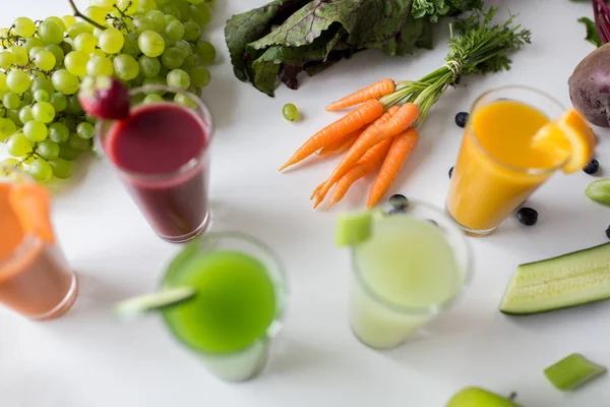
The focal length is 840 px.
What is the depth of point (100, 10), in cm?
70.4
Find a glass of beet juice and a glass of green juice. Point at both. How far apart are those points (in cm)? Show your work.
Glass of beet juice: pixel (164, 158), depth ~ 61.4 cm
Glass of green juice: pixel (228, 302), depth ~ 57.8 cm
Gap across the image ~ 11.2 cm
Depth gap = 61.4 - 57.8 = 3.6 cm
Distance = sqrt(gap across the image**2 + depth gap**2) = sqrt(11.2**2 + 3.6**2) = 11.8 cm
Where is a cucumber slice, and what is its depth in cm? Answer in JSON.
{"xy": [154, 301], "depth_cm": 52.2}
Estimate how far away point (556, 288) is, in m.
0.660
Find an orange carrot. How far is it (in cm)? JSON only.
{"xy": [369, 142], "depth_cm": 71.3}
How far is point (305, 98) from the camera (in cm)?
75.9
